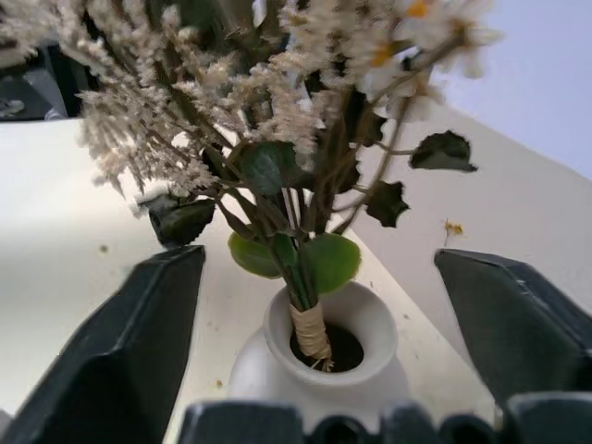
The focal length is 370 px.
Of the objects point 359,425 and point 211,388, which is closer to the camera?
point 359,425

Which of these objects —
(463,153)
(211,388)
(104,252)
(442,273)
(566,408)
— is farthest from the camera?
(104,252)

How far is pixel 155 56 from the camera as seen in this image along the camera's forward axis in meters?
0.089

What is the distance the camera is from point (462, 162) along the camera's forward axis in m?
0.142

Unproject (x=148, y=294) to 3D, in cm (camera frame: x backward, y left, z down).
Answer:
(-6.8, 2.7, 1.4)

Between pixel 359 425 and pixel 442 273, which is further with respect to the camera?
pixel 442 273

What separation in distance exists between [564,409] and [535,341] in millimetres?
19

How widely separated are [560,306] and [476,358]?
0.99 inches

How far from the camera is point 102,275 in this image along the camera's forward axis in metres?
0.346

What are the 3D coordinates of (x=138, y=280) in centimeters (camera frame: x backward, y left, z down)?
(-7.2, 3.0, 1.2)

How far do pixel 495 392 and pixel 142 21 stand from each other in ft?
0.393

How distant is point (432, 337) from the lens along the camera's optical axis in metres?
0.333

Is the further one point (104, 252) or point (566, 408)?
point (104, 252)

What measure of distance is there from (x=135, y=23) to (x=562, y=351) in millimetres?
118

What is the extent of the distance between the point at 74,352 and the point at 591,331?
3.35 inches

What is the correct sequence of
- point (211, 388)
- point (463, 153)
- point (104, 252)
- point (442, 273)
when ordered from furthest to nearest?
point (104, 252) → point (211, 388) → point (463, 153) → point (442, 273)

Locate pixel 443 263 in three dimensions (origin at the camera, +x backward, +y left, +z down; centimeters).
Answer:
(-10.2, -4.3, 1.2)

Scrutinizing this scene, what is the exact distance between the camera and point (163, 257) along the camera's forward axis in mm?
83

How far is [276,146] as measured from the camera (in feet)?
0.312

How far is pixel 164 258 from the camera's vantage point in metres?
0.083

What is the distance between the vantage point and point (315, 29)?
80 mm

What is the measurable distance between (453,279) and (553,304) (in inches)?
1.22

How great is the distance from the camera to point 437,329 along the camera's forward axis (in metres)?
0.339
